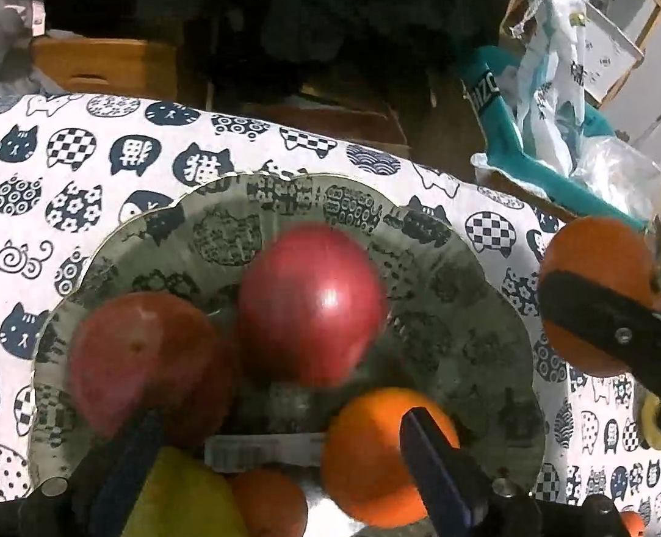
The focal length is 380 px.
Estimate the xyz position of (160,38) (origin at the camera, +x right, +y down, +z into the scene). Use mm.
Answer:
(-272, -410, 512)

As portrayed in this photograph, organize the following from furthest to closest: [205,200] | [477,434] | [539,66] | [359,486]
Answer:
[539,66]
[205,200]
[477,434]
[359,486]

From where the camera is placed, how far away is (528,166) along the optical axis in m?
0.398

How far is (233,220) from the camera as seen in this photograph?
223mm

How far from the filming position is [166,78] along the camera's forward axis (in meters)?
0.567

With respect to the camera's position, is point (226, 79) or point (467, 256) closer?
point (467, 256)

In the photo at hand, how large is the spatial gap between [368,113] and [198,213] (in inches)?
21.51

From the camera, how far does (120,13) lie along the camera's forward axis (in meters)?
0.520

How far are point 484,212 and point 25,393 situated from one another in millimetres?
329

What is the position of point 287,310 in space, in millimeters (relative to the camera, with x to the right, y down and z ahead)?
(-17, 17, 145)

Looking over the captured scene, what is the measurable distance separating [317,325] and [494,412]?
134mm

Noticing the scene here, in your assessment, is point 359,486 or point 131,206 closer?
point 359,486

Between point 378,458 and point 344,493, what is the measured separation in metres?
0.023

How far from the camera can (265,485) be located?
0.460 feet

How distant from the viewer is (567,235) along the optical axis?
0.401 ft

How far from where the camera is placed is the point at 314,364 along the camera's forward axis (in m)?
0.152

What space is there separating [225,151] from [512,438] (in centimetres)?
25.6

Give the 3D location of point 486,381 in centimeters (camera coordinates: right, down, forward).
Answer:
(9.6, 6.5, 20.6)

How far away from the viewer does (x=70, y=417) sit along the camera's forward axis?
127 millimetres

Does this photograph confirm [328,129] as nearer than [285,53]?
No

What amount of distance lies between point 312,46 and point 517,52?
14.34 inches

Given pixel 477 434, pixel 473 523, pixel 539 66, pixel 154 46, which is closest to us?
pixel 473 523

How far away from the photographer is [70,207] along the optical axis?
19.8cm
